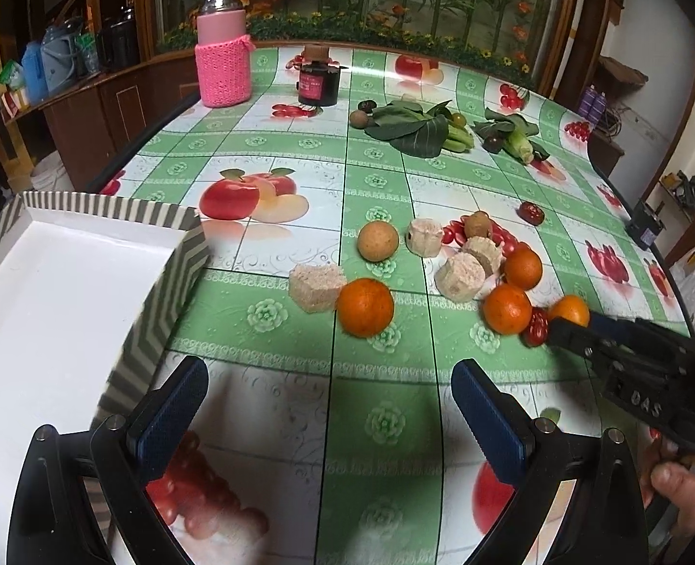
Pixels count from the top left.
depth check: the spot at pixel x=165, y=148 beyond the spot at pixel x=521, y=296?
yep
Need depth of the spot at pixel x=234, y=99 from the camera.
13.4 inches
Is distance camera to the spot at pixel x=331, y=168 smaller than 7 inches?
nope
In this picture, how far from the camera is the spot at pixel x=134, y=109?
35.5 inches
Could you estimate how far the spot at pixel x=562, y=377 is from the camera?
6.3 inches
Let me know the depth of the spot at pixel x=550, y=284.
8.4 inches
